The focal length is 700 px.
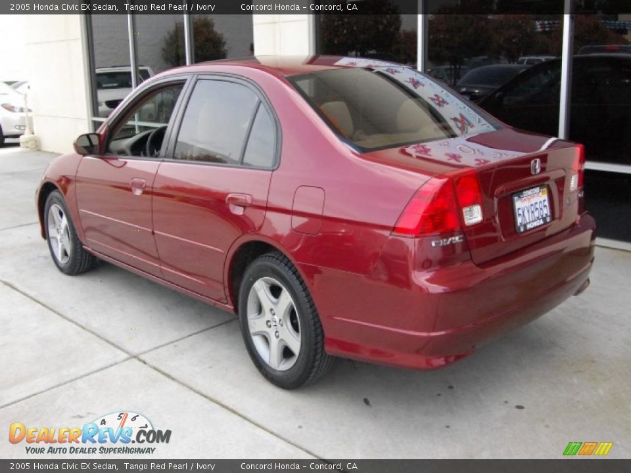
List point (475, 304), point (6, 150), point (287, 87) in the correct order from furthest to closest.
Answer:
point (6, 150) → point (287, 87) → point (475, 304)

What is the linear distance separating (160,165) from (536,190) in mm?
2266

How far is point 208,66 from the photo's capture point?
171 inches

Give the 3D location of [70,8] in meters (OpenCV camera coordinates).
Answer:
(-4.20, -3.91, 12.07)

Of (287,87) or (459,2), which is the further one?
(459,2)

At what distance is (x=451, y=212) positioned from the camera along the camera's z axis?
3027 mm

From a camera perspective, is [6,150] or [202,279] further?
[6,150]

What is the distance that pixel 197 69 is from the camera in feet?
14.5

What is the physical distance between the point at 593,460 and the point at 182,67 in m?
3.33

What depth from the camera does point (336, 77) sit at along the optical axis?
3.98 metres

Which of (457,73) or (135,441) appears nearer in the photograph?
(135,441)

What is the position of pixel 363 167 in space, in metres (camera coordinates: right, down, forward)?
(0.22, -0.32, 3.23)

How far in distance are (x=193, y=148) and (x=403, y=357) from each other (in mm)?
1904

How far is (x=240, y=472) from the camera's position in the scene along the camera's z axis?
313 centimetres

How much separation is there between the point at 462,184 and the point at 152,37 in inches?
359

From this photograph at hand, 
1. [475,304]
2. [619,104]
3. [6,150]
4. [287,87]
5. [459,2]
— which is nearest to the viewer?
[475,304]

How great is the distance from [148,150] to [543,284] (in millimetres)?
2738

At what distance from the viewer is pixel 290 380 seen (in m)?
3.69

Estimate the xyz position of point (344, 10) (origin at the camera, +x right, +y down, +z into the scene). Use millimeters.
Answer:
(339, -2620, 8172)

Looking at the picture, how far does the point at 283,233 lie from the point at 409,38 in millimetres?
4745

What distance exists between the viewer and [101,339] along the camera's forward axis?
179 inches

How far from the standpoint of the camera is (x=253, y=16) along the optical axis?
897 centimetres

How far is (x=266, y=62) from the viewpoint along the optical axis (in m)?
4.19
